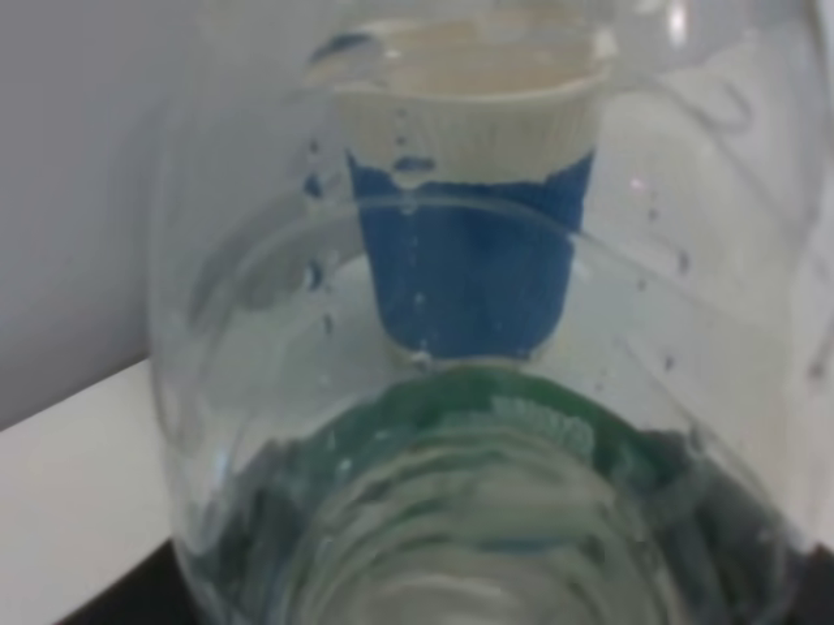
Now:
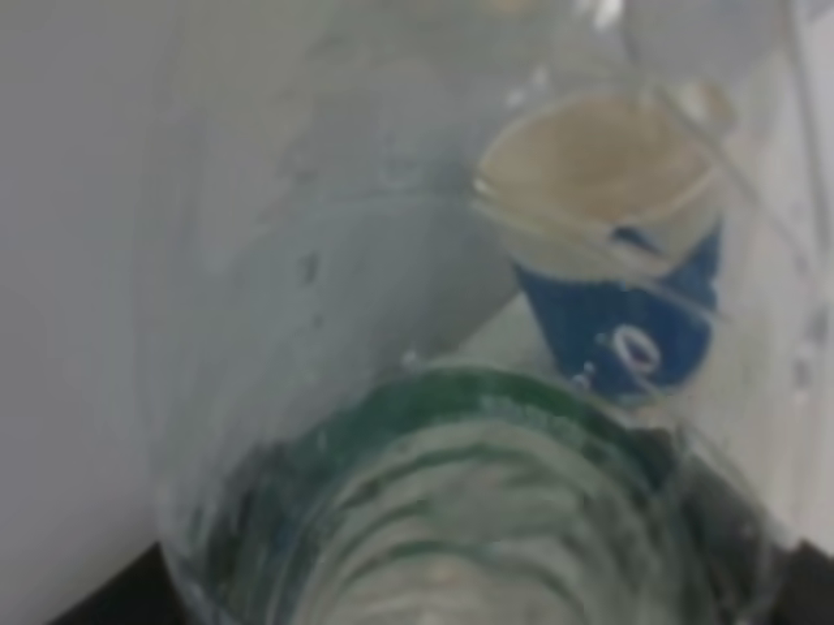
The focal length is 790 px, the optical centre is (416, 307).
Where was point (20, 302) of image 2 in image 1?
out of view
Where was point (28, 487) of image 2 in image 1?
out of view
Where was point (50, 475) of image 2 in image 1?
out of view
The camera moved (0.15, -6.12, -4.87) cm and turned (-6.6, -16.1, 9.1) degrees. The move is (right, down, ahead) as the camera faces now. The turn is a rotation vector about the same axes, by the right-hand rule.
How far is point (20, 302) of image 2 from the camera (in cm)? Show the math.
Match in image 1: out of view, so can't triangulate
Depth by eye: about 27.2 cm
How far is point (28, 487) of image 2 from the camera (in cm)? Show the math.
Match in image 1: out of view, so can't triangulate
Depth by eye: about 28.7 cm
